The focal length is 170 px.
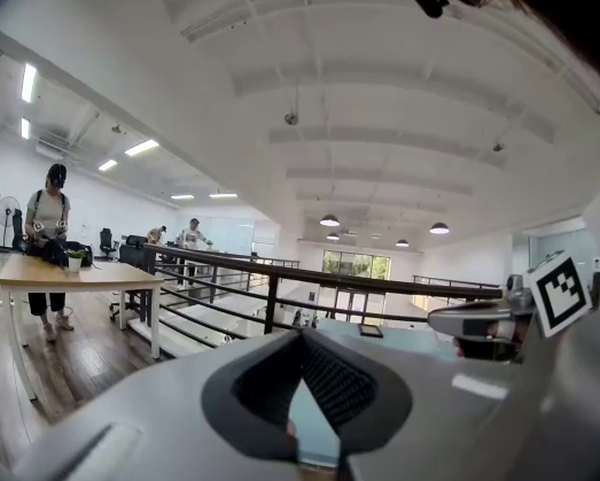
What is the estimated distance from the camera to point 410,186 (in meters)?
3.989

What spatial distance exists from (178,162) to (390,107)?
16.813 feet

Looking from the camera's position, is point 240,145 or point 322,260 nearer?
point 240,145

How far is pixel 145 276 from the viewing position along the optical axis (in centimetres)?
110.1

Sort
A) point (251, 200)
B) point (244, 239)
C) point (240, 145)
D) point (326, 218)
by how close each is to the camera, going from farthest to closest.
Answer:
point (244, 239) > point (326, 218) > point (251, 200) > point (240, 145)

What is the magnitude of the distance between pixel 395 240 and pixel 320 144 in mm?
4311

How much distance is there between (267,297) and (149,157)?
5.401 metres

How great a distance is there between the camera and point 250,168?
10.415 ft

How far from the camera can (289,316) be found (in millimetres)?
6399

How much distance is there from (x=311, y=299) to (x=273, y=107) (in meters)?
6.510

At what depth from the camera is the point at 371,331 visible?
752mm

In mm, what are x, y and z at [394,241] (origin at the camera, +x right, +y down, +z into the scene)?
(3378, 28, 5762)

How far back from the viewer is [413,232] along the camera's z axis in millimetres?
5477

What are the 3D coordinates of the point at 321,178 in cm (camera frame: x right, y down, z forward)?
(59.1, -167.2, 447.9)

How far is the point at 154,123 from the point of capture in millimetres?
1196

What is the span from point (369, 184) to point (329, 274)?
412.5 cm

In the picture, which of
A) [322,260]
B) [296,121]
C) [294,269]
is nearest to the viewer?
[294,269]

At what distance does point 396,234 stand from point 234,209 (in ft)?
18.257

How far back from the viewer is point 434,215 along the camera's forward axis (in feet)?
15.751

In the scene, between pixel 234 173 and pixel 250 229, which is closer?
pixel 234 173

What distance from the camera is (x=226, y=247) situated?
481.5 cm

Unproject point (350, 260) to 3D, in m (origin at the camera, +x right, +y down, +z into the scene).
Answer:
(1.841, 0.705, 6.105)

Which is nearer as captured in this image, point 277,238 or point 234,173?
point 234,173
